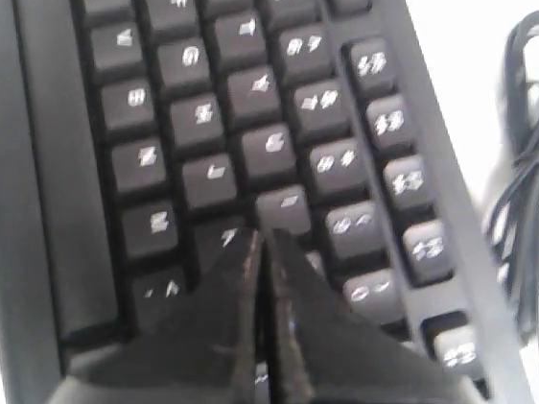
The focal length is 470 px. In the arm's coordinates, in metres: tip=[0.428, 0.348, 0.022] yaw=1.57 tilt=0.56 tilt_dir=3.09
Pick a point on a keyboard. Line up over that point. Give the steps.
Keyboard: pixel (192, 117)
Where the gripper would land: (259, 284)
Error right in the image ~ -0.021 m
Error up in the image ~ 0.049 m
Image right, in the arm's axes = (cos(yaw), sin(yaw)) = (cos(1.57), sin(1.57)) = (0.001, 1.000)
Image up, in the arm's axes = (-sin(yaw), cos(yaw)) = (-1.000, 0.001)
Move = error right * image right + error up * image up = -0.021 * (0.001, 1.000) + 0.049 * (-1.000, 0.001) = (-0.049, -0.021) m
New position = tip + move = (0.428, 0.348) + (-0.049, -0.021) = (0.379, 0.327) m
Distance to move = sqrt((-0.049)**2 + (-0.021)**2) = 0.053 m
Lined up to begin with (within 0.02 m)? 0.053 >= 0.02, so no
